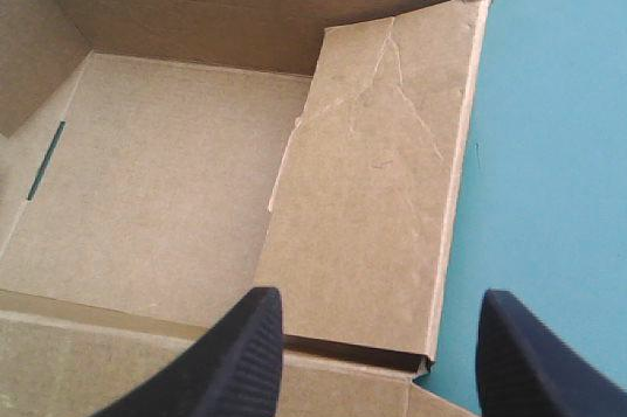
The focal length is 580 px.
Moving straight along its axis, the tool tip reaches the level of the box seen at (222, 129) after 25.7 centimetres.
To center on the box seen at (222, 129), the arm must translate left.
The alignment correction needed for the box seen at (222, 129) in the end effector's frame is 9.9 centimetres to the left and 3.0 centimetres down.
